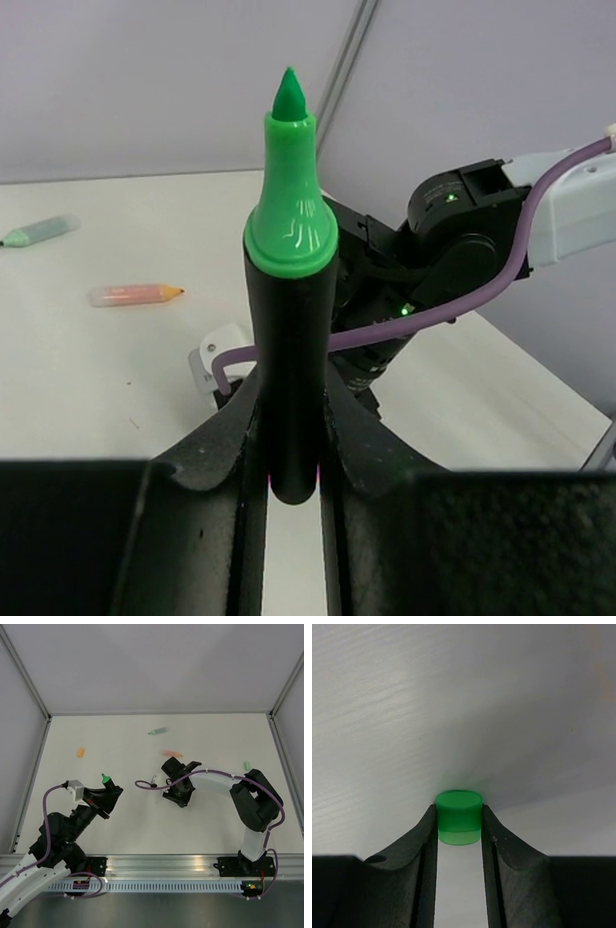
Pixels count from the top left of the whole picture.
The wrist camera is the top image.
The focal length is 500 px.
Q: What's the distance from my viewpoint to the bright green nose near (291, 231), in inches? Just the number.
A: 3.1
Q: farther from camera: the spot at pixel (92, 335) or the spot at pixel (23, 55)?
A: spot at pixel (23, 55)
Q: How far off is the spot at pixel (350, 181) from whoever took this picture, in inches? Just the number.
A: 39.7
Q: So how far away from us is the spot at pixel (371, 20) in this picture, in inches? Just the number.
A: 35.2
